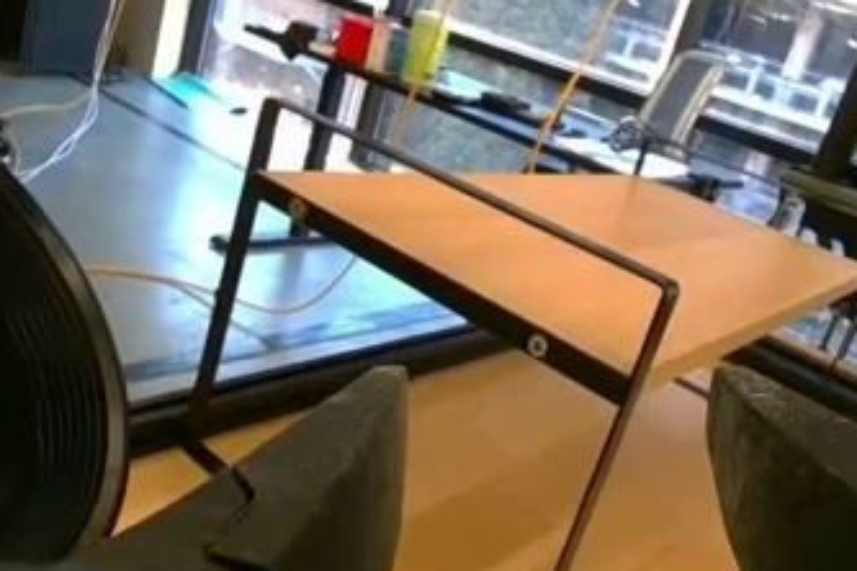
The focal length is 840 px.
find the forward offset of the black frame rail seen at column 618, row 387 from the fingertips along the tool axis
137 millimetres

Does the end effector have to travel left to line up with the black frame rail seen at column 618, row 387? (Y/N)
N

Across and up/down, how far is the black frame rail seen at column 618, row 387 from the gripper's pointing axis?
39 millimetres right; 74 millimetres down

